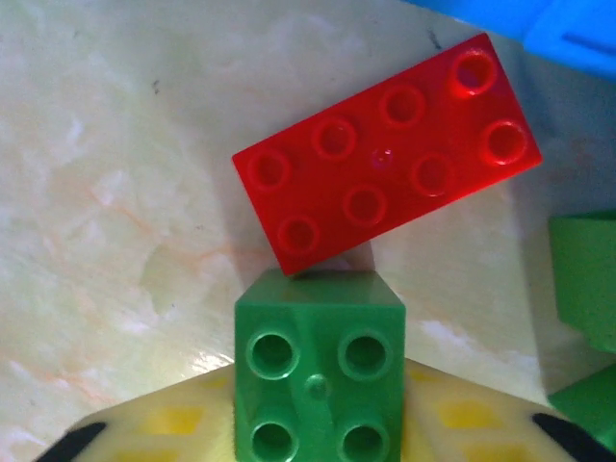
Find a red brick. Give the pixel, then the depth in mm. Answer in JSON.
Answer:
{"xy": [385, 154], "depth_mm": 83}

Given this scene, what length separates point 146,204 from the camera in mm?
111

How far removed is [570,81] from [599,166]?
0.077ft

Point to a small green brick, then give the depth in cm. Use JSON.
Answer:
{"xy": [318, 356], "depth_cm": 6.8}

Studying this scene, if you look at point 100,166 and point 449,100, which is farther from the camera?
point 100,166

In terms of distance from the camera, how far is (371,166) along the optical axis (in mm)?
84

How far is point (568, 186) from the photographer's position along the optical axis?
99mm

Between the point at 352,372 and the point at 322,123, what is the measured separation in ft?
0.168

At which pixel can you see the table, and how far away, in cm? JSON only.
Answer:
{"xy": [115, 192], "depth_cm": 11.2}

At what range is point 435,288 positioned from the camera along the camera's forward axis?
0.104 m

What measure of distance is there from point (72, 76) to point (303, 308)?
101 mm

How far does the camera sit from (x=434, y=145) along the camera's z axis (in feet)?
0.270

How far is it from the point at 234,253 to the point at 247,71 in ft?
0.170

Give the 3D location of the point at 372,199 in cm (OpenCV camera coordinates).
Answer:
(1.4, -0.7, 8.4)

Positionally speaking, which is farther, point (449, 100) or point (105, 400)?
point (105, 400)

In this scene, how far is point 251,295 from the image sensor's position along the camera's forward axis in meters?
0.075

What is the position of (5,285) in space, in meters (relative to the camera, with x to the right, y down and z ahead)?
(-0.097, 0.017, 0.118)

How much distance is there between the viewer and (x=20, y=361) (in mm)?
119

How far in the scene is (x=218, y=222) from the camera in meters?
0.109

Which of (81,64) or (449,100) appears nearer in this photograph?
(449,100)
